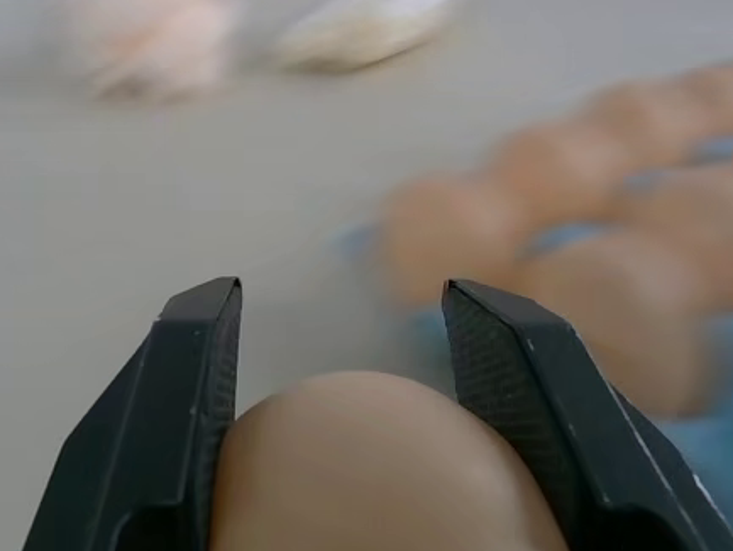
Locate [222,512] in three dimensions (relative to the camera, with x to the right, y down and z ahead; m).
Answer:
(-0.015, 0.024, 0.067)

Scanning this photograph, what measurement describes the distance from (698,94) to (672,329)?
14.8 cm

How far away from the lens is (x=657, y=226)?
0.611 ft

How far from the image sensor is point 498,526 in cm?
6.4

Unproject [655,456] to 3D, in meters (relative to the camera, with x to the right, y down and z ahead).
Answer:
(0.027, 0.017, 0.066)

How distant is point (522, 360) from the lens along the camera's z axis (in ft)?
0.25

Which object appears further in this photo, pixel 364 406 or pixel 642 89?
pixel 642 89

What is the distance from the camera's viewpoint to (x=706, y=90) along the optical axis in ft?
0.86

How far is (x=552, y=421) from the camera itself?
0.224 feet

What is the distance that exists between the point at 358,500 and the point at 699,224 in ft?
0.50

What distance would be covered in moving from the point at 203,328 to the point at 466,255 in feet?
0.39

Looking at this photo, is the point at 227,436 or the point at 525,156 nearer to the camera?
the point at 227,436

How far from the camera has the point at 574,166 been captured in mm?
210

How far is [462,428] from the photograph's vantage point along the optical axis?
71mm

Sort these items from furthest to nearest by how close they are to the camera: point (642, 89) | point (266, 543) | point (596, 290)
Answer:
point (642, 89) > point (596, 290) > point (266, 543)

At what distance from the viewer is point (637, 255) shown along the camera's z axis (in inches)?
6.44

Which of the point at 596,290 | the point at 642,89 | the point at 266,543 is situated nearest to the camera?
the point at 266,543

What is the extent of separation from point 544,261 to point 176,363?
4.74 inches

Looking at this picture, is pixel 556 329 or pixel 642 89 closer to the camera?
pixel 556 329

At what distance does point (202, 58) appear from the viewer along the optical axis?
0.35 m

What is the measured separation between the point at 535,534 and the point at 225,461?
0.104ft

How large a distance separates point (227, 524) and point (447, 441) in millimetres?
23

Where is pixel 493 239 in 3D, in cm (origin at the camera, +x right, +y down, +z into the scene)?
(3.4, -1.0, 18.6)
